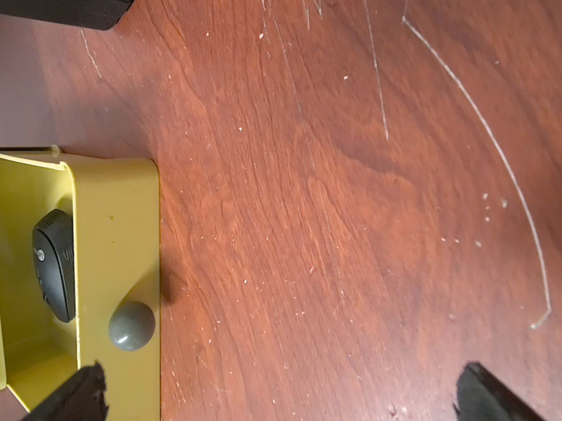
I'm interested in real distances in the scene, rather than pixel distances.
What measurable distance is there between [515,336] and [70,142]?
1.188 ft

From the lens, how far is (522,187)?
0.115 metres

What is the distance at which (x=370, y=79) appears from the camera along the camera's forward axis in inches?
5.60

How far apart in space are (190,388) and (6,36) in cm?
43.6

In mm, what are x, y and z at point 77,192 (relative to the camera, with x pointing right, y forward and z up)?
(-117, 209, 10)

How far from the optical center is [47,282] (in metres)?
0.314

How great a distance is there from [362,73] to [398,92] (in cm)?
1.8

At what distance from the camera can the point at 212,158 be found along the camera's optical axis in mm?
212

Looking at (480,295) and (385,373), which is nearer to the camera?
(480,295)

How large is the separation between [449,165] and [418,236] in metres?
0.028

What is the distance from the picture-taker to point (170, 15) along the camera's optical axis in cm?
21.9

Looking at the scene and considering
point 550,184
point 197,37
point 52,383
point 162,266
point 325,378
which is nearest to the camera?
point 550,184

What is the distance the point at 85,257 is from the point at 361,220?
0.165 metres

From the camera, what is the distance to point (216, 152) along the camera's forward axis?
0.209m

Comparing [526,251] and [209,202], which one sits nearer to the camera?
[526,251]

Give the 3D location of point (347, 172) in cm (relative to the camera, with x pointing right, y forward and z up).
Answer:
(2.9, 15.6, 1.6)

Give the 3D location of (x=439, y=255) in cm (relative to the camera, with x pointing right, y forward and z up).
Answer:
(5.9, 13.6, -1.5)

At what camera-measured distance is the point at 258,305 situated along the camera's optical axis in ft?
0.669

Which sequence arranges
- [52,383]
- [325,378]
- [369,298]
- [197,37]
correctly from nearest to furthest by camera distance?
[369,298] → [325,378] → [197,37] → [52,383]

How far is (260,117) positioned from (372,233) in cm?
7.9

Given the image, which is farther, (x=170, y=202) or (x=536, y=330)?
(x=170, y=202)

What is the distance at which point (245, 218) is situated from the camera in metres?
0.201

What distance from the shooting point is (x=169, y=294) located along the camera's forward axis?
26.0 cm
